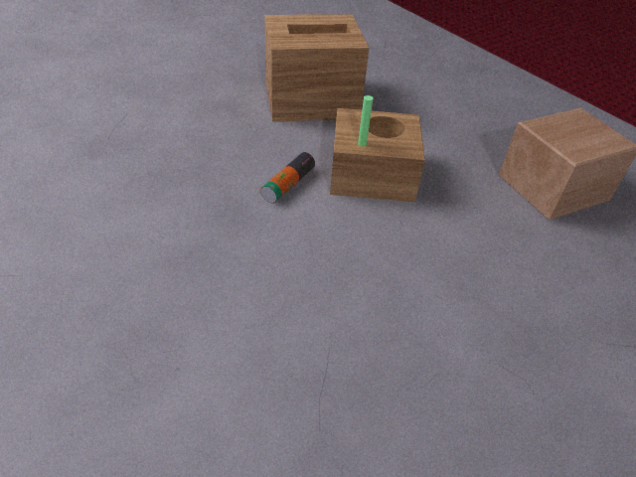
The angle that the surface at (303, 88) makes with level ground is 90°.
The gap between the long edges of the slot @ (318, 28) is 1.8 cm.
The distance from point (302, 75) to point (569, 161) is 20.9 cm.
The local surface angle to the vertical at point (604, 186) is 0°.
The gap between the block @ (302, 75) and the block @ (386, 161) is 4.4 cm.
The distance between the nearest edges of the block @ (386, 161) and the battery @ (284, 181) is 1.3 cm.
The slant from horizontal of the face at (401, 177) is 90°.
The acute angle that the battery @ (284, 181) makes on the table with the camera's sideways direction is 58°.
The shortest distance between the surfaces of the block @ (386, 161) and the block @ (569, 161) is 6.7 cm.
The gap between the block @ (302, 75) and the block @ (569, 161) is 12.7 cm.
